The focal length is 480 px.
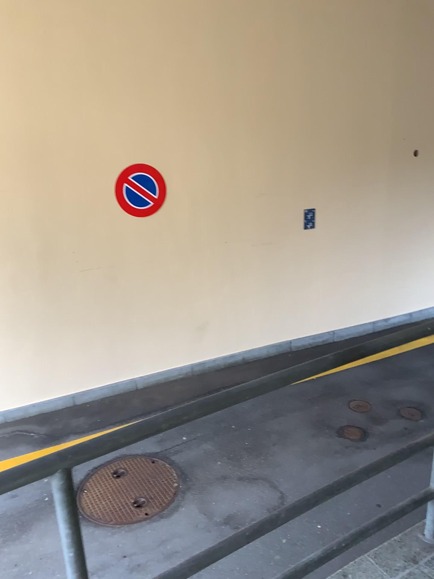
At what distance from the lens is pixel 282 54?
4.81 m

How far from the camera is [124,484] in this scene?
3639 mm

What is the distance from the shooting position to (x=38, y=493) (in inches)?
141

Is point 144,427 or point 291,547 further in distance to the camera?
point 291,547

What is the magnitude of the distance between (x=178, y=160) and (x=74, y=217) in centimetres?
113

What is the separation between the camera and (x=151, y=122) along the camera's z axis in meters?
4.44

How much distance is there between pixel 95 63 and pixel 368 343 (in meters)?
3.71

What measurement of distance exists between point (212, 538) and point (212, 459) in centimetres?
80

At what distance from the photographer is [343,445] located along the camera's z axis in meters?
3.90

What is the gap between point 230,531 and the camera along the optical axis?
10.1 ft

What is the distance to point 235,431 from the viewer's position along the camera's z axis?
4.18 m

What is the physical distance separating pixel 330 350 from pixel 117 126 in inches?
142

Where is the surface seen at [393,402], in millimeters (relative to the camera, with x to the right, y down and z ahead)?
(1654, 1114, 4477)

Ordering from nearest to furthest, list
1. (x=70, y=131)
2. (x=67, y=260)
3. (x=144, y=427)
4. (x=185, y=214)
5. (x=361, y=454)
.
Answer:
(x=144, y=427) → (x=361, y=454) → (x=70, y=131) → (x=67, y=260) → (x=185, y=214)

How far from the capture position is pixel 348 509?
10.7 feet

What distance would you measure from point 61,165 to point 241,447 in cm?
288

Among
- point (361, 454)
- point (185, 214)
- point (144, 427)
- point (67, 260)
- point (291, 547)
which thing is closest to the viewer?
point (144, 427)

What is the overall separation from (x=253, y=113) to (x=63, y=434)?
3.58 metres

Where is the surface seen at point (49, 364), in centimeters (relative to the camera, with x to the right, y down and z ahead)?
(-160, 78, 462)

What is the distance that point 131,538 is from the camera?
10.2 feet

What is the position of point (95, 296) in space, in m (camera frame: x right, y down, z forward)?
(-1.17, 0.13, 4.64)

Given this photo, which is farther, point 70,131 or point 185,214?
point 185,214

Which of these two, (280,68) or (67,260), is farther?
(280,68)
